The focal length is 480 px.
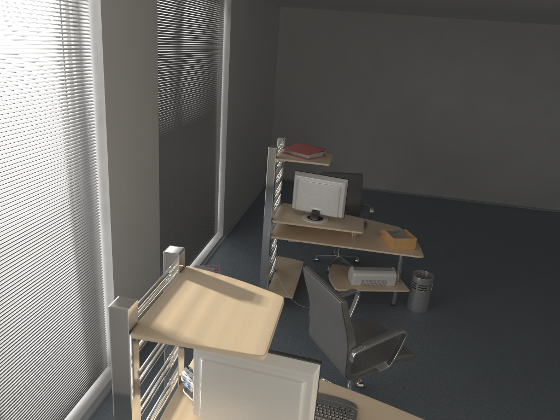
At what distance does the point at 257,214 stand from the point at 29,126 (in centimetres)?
490

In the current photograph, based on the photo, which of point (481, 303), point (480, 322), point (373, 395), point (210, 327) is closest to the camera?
point (210, 327)

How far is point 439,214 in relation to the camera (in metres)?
7.81

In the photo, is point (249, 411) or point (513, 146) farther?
point (513, 146)

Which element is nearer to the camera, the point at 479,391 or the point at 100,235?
the point at 100,235

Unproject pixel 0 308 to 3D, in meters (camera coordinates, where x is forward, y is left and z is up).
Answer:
(2.36, 1.36, -0.48)

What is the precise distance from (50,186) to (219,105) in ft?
10.4

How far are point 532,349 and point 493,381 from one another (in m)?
0.74

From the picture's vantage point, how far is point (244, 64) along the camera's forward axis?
6.22 m

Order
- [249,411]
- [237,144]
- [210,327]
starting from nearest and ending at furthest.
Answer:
[210,327] → [249,411] → [237,144]

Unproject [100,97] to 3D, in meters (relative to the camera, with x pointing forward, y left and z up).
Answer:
(2.96, 1.10, 0.69)

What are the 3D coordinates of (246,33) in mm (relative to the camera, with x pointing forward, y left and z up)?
(6128, 425, 2229)

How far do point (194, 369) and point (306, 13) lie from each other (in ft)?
24.1

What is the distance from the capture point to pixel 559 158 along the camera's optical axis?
8.15 m

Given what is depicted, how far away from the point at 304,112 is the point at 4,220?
6.80 m

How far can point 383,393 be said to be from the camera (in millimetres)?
3655

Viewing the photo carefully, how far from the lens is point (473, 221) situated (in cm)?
762

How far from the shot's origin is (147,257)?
12.8 feet

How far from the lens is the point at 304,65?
8385 millimetres

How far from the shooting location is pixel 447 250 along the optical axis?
6395 mm

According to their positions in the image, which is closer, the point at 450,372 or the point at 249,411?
the point at 249,411

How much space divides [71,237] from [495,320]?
3.97 metres

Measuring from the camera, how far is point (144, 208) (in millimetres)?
3718
